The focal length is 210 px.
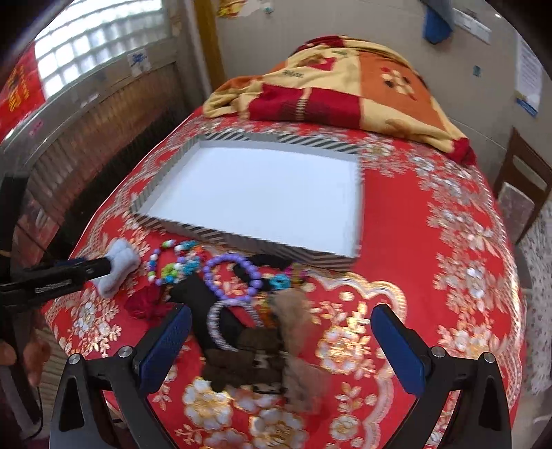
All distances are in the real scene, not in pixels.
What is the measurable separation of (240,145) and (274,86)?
0.791 ft

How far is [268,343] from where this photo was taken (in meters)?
0.169

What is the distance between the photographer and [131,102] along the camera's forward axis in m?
0.408

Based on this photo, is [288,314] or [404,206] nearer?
[288,314]

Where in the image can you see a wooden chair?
(520, 182)

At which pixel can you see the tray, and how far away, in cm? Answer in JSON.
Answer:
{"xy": [241, 238], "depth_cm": 23.1}

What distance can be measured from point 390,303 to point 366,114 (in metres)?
0.401

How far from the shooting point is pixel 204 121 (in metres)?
0.503

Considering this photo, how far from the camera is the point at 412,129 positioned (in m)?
0.367

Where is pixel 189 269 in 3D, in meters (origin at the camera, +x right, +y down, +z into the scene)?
(-0.102, 0.029, 0.230)

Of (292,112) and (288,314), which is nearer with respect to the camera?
(288,314)

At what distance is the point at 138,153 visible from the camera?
520 mm

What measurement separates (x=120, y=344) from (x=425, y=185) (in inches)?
21.64

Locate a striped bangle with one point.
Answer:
(220, 321)

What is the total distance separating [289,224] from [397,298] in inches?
6.49

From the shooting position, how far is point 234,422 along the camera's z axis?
0.508ft

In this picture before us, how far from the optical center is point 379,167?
1.121ft

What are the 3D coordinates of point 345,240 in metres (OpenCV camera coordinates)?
(0.085, -0.005, 0.259)

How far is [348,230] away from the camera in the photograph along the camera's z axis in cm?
26.6

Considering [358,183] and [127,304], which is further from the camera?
[358,183]
